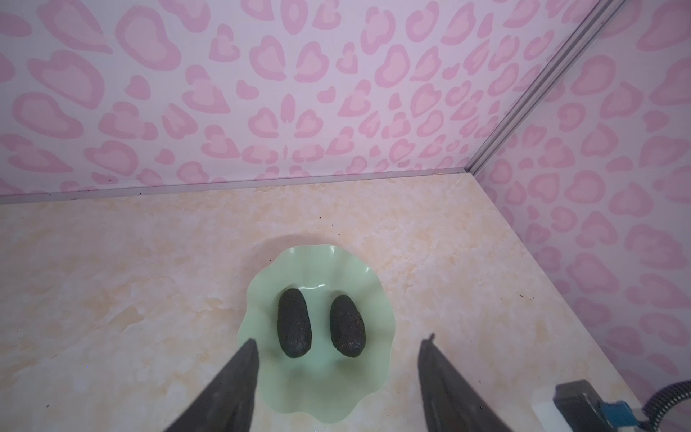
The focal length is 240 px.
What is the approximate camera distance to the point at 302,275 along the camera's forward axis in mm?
414

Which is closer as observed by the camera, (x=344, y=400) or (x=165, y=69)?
(x=344, y=400)

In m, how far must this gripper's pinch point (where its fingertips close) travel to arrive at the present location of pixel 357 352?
0.29

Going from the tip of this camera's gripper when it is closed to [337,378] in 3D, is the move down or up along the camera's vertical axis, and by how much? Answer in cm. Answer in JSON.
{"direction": "down", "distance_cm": 15.9}

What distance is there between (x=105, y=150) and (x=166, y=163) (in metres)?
0.09

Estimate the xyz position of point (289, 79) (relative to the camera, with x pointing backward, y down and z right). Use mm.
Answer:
(-427, -223, -86)

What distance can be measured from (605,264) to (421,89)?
0.54 m

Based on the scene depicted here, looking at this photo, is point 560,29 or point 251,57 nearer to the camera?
point 251,57

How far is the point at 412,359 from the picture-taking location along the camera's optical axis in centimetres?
39.7

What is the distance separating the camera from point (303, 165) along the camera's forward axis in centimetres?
59.4

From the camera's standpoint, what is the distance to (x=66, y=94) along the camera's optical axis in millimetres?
351

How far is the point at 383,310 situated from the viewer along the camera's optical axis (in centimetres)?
38.2

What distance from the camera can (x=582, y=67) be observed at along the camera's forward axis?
0.53 metres

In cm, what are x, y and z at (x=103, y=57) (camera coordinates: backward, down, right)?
(-33.1, -20.3, -32.2)

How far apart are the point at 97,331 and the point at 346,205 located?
0.44m

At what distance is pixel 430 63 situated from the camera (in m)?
0.48

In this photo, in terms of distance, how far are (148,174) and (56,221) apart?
0.491ft

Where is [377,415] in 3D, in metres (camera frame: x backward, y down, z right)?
(-0.347, 0.270, 0.056)

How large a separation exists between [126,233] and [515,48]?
2.697ft

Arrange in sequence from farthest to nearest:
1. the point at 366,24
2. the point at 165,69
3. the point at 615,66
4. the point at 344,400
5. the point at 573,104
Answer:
the point at 573,104, the point at 615,66, the point at 366,24, the point at 165,69, the point at 344,400

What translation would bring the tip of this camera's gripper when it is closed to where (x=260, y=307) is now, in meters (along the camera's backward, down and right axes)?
(-0.253, 0.073, -0.111)

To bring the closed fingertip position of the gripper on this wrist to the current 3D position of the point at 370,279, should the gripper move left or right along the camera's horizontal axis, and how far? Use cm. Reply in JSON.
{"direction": "right", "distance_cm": 5.5}

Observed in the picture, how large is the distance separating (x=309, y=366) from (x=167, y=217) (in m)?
0.34

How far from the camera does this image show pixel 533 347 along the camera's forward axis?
1.500 feet

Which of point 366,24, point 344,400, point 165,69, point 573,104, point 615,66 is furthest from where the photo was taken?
point 573,104

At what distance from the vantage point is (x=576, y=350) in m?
0.47
